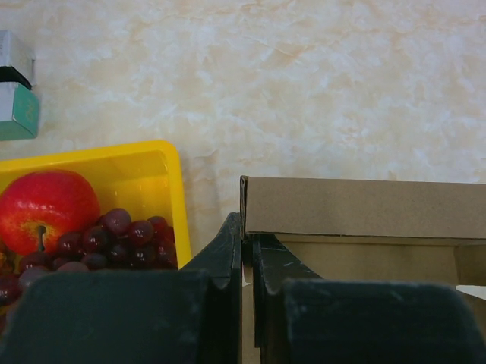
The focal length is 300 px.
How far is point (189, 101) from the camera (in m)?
0.358
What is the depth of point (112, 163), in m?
0.277
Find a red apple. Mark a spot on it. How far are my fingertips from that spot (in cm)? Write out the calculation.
Where the fingertips would meet: at (248, 220), depth ≈ 14.9 cm
Red apple: at (55, 200), depth ≈ 23.2 cm
Forward = object depth - fingertip depth = 23.2 - 14.9 = 8.3 cm
Right of the fingertips ≈ -15.3 cm
Down from the fingertips ≈ -0.5 cm
Distance = √(forward² + right² + down²) = √(8.3² + (-15.3)² + (-0.5)²) = 17.4 cm
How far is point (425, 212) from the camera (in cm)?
10.5
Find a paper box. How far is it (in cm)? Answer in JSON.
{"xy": [16, 54], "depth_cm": 32.5}
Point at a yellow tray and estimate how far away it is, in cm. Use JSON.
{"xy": [135, 177], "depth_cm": 31.4}
